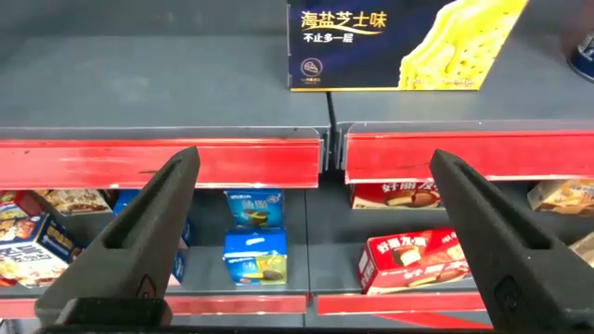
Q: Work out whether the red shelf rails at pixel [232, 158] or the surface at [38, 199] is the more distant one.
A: The surface at [38, 199].
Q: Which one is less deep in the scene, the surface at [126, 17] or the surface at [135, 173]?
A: The surface at [135, 173].
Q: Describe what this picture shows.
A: Two dark gripper fingers reach toward grey store shelves with red front rails, which hold colourful packaged foods.
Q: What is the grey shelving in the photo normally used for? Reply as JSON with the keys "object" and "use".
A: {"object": "grey shelving", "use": "holding and displaying goods"}
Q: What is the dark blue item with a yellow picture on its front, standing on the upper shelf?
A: It is a box of packaged snack food.
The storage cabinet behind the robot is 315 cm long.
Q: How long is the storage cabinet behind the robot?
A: 315 cm long
